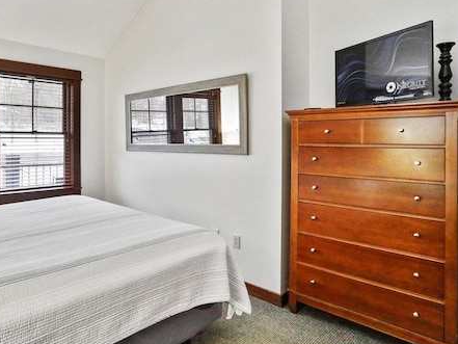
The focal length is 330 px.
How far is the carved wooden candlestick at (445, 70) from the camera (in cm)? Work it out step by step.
Endpoints: (446, 41), (445, 100)
Actual size ≈ 35.3 cm
Size in the image = sqrt((446 - 445)^2 + (100 - 41)^2) = 59 px
Depth = focal length * actual size / size in the image = 330 * 35.3 / 59 = 197.4 cm
